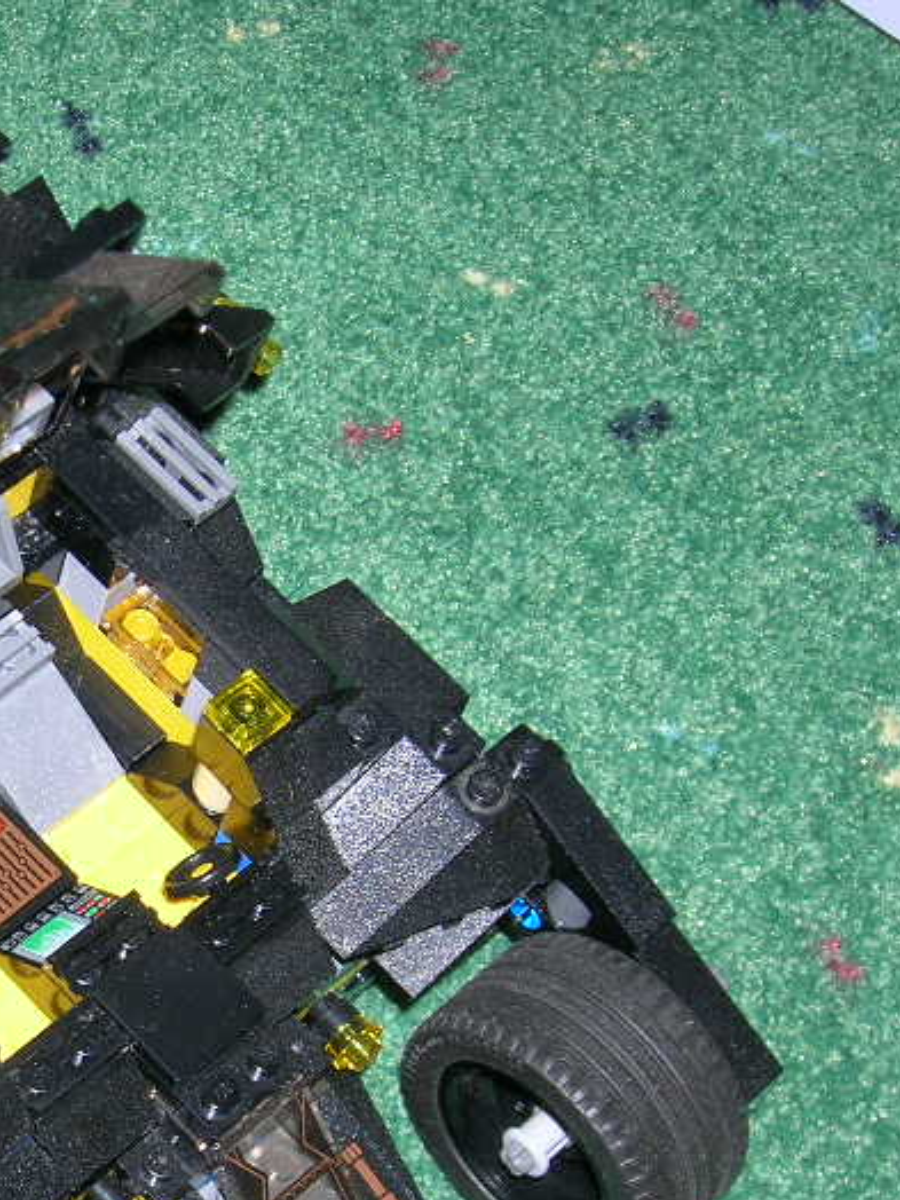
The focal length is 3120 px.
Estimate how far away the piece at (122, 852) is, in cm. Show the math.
Opposite edges: (85, 802), (181, 922)
Physical size ≈ 2.1 cm
Size in pixels = √((181 - 85)² + (922 - 802)²) = 154 px
Depth = focal length · physical size / size in pixels = 3120 · 2.1 / 154 = 42.5 cm
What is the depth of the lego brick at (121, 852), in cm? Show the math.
Opposite edges: (87, 801), (181, 921)
Physical size ≈ 2.1 cm
Size in pixels = √((181 - 87)² + (921 - 801)²) = 152 px
Depth = focal length · physical size / size in pixels = 3120 · 2.1 / 152 = 43.1 cm
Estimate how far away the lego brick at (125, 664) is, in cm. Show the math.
Opposite edges: (31, 575), (193, 745)
Physical size ≈ 3.1 cm
Size in pixels = √((193 - 31)² + (745 - 575)²) = 235 px
Depth = focal length · physical size / size in pixels = 3120 · 3.1 / 235 = 41.2 cm
